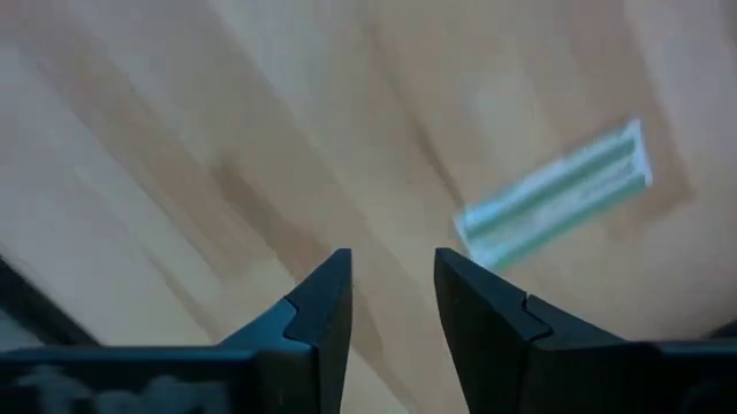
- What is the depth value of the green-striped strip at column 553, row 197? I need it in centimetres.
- 17.0 centimetres
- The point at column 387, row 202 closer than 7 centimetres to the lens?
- no
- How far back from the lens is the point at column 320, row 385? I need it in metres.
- 0.060 metres
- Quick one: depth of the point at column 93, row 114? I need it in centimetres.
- 14.8 centimetres
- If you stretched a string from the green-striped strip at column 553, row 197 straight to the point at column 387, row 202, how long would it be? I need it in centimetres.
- 7.6 centimetres
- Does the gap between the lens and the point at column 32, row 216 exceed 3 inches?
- yes
